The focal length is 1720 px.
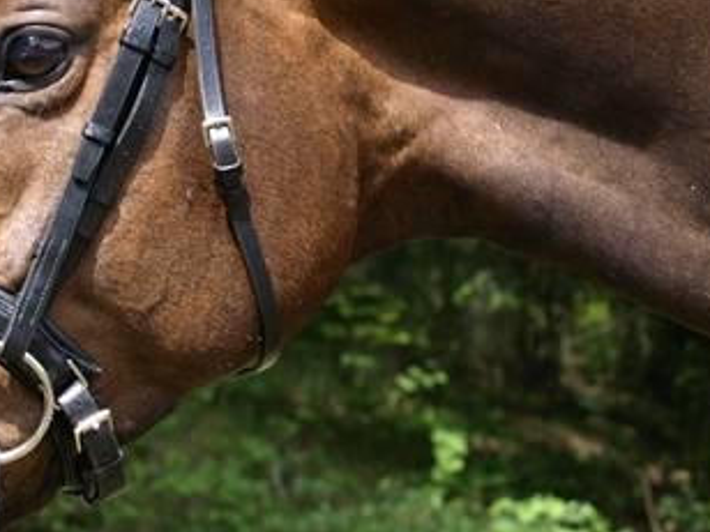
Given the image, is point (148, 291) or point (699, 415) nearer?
point (148, 291)

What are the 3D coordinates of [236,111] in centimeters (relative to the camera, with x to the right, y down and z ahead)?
(-15, -19, 211)

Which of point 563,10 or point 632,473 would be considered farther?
point 632,473

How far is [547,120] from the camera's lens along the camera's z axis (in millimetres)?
2256

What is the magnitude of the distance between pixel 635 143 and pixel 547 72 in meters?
0.15

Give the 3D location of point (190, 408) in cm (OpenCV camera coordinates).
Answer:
(-96, 83, 1010)

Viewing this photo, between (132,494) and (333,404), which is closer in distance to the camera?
(132,494)

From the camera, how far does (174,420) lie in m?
10.1

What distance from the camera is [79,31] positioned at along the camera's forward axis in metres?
2.05

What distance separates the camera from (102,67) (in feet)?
6.77

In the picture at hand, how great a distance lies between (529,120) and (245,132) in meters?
0.39

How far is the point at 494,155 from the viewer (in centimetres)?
225

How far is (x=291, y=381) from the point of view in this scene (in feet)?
35.5

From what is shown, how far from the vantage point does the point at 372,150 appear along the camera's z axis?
7.35 feet

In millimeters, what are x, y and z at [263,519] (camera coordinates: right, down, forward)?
(-501, 1390, 9588)

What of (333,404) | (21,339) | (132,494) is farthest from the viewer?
(333,404)

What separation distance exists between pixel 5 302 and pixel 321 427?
30.0ft

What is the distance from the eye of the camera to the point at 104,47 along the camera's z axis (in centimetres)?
207

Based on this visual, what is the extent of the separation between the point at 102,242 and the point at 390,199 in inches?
16.8

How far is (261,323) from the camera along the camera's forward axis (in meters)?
2.18

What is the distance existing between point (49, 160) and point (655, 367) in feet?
36.1

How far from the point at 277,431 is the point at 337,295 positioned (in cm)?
92

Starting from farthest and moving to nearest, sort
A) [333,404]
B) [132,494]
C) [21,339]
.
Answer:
[333,404] > [132,494] > [21,339]
